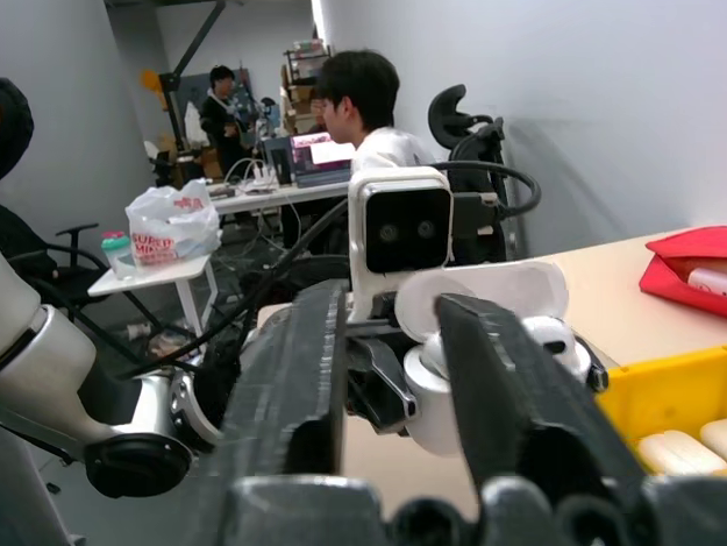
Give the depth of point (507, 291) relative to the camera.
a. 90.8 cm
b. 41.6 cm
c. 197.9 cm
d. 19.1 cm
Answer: d
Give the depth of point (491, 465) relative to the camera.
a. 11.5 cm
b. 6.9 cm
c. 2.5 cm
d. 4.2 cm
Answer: b
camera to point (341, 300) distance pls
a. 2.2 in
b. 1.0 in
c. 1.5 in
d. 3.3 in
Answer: d
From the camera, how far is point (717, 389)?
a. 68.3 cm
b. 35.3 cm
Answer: b
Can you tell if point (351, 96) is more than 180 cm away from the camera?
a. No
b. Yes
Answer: a
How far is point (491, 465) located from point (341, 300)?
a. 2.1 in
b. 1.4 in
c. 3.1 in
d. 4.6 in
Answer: b
